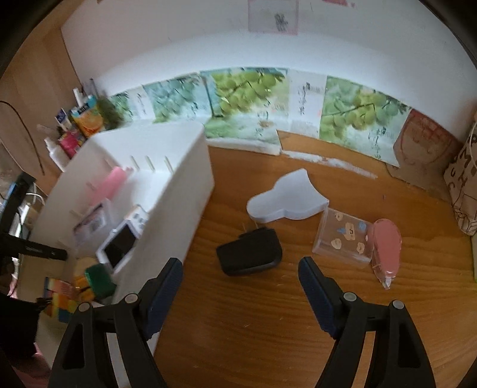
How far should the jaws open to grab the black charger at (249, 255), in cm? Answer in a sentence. The span of the black charger at (249, 255) from edge to edge is 3.8 centimetres.
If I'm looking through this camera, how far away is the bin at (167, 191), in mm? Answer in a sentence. The distance from the camera to the bin at (167, 191) is 131 millimetres.
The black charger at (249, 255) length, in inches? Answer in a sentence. The span of the black charger at (249, 255) along its longest direction is 2.3 inches.
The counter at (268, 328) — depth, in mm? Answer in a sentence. In camera coordinates, the counter at (268, 328) has a depth of 144 millimetres.
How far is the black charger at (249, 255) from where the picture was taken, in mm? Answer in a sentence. The black charger at (249, 255) lies at roughly 162 millimetres from the camera.
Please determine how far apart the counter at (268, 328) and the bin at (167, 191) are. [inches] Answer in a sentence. The distance of the counter at (268, 328) from the bin at (167, 191) is about 5.9 inches.
